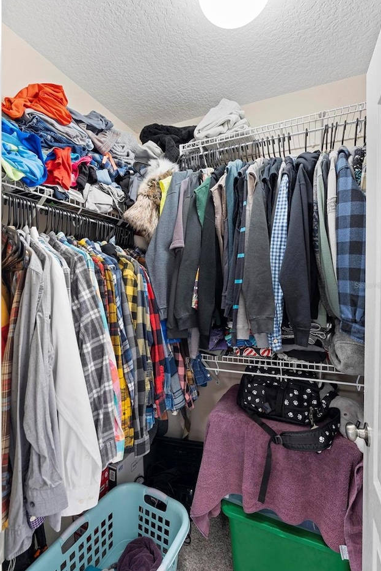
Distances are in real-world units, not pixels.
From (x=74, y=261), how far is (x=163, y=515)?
133 centimetres

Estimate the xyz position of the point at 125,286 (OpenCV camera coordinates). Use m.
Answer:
(-0.27, 0.00, 1.22)

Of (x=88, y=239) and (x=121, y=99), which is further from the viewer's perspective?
(x=121, y=99)

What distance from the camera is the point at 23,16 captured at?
4.08ft

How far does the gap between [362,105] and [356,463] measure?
57.8 inches

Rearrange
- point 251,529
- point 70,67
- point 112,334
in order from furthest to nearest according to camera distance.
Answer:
point 70,67, point 251,529, point 112,334

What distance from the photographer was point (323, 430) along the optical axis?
1184 millimetres

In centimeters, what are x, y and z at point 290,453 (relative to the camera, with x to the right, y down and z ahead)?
(43, 71, 123)

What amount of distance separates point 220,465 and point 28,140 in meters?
1.56

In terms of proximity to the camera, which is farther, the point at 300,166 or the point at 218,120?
the point at 218,120

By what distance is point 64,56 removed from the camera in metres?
1.46

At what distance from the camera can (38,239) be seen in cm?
98

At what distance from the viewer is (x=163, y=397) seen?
4.20ft

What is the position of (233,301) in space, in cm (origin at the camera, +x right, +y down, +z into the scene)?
(17, 6, 117)

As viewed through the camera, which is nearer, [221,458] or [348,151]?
[348,151]

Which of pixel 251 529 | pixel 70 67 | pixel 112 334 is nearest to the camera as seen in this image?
pixel 112 334

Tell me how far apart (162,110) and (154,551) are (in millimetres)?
2462

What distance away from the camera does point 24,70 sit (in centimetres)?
137

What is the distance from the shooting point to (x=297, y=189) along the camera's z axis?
112 cm

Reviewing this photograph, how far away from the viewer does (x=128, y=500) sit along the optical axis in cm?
154

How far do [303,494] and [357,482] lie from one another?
23cm

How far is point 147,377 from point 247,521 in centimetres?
80

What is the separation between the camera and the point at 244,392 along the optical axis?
4.68ft
